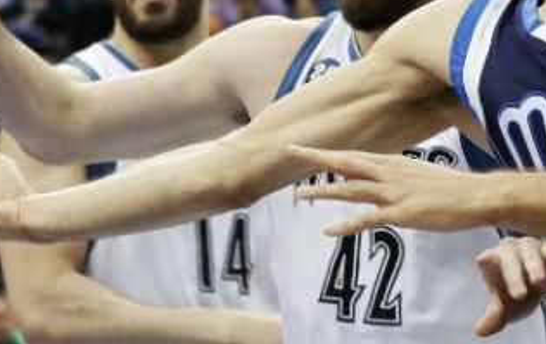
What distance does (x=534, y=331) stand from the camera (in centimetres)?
412

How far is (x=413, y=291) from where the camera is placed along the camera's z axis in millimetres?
4118

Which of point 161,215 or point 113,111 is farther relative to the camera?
point 113,111

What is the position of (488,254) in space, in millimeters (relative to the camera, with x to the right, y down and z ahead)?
(400, 154, 3175)

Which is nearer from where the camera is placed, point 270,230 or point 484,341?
point 484,341

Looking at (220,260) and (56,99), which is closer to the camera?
(56,99)

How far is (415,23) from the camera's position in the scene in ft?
12.2

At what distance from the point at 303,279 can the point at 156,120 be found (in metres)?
0.57

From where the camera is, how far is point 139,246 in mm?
5235

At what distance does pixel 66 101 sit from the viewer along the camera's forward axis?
4.30 meters

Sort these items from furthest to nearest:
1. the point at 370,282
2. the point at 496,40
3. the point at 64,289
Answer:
the point at 64,289 → the point at 370,282 → the point at 496,40

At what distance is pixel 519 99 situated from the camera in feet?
11.1

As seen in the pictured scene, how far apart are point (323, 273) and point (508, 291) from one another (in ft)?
3.39

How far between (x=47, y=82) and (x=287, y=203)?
2.25 feet

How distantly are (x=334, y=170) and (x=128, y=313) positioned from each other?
213cm

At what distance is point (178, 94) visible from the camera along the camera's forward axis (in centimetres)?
442

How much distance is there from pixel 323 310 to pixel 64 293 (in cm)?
113

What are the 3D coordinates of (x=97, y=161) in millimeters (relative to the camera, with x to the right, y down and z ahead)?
(-463, -27, 4489)

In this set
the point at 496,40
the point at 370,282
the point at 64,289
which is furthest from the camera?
the point at 64,289

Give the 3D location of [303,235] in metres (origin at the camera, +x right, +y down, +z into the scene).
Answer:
(0.08, 0.16, 4.29)

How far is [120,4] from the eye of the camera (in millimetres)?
5480

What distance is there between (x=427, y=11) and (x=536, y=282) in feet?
2.48

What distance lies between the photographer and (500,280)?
322cm
